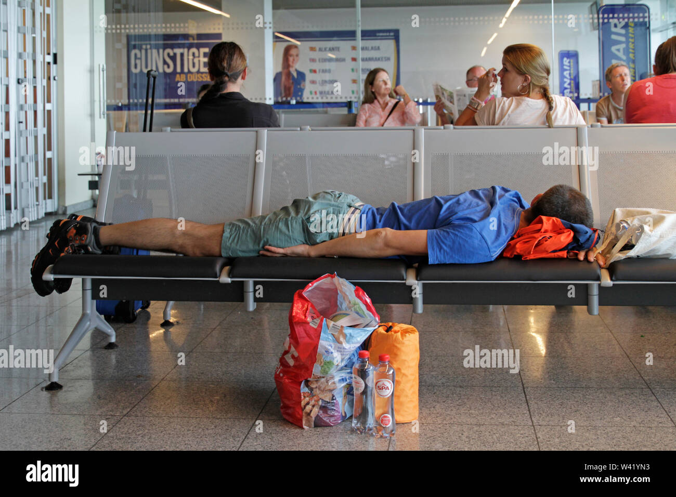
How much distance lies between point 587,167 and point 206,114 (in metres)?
2.19

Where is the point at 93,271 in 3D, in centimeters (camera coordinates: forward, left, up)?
(290, 103, -10)

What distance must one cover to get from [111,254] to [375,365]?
50.5 inches

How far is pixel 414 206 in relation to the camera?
10.4 ft

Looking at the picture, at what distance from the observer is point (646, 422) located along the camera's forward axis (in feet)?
8.45

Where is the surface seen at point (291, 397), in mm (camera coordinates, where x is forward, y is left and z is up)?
(2594, 175, -561)

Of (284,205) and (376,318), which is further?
(284,205)

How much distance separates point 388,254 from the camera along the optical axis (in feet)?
9.42

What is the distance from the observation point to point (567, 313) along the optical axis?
4285 mm

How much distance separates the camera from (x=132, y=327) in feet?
13.1

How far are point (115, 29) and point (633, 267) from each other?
885 centimetres

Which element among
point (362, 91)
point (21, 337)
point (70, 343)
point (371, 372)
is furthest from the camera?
point (362, 91)

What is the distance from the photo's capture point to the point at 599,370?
318 centimetres

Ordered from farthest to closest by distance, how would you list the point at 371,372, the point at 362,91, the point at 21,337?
1. the point at 362,91
2. the point at 21,337
3. the point at 371,372

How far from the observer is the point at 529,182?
354 cm

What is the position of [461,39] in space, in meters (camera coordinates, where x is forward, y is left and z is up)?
(8.56, -1.53, 2.59)

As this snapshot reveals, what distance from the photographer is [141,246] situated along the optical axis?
3260 millimetres

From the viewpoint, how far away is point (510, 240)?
9.52 ft

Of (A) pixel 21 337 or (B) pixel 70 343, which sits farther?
(A) pixel 21 337

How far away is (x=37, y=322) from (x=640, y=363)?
3.32 metres

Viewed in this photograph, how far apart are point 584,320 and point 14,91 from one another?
23.0 feet

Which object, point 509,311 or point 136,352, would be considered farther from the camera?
point 509,311

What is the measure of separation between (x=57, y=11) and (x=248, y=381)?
7.93 m
